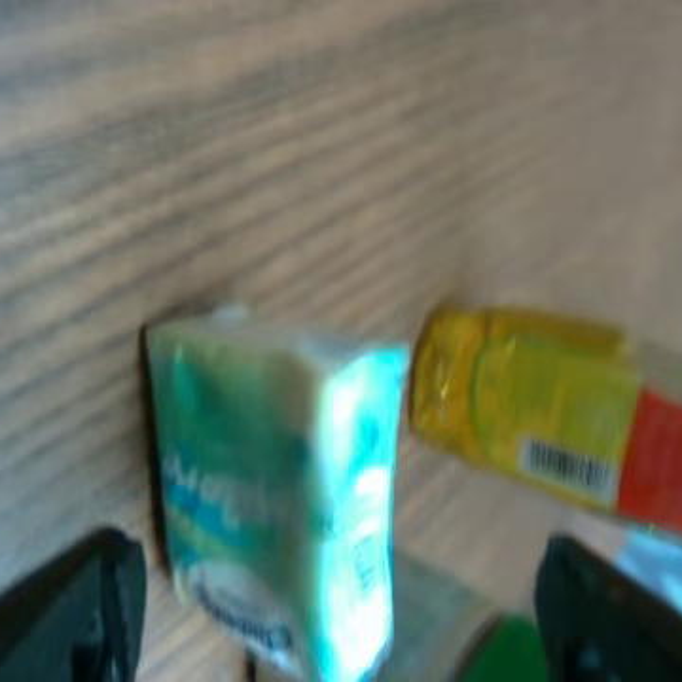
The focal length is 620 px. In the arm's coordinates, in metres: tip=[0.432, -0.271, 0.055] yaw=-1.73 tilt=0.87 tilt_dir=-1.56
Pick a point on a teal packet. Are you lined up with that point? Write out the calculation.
Teal packet: at (277, 398)
Spot straight below the gripper: (112, 435)
Gap right in the picture ~ 0.012 m
Gap up in the picture ~ 0.016 m
Picture right, in the arm's axes = (cos(yaw), sin(yaw)) = (cos(-1.73), sin(-1.73)) = (-0.159, -0.987)
Picture up, in the arm's axes = (-sin(yaw), cos(yaw)) = (0.987, -0.159)
Move = gap right * picture right + gap up * picture up = 0.012 * (-0.159, -0.987) + 0.016 * (0.987, -0.159) = (0.014, -0.014) m
Goal = tip + move = (0.432, -0.271) + (0.014, -0.014) = (0.446, -0.285) m
Distance to move = sqrt(0.014**2 + (-0.014)**2) = 0.01980 m
Lined up (within 0.02 m)? 0.01980 < 0.02, so yes
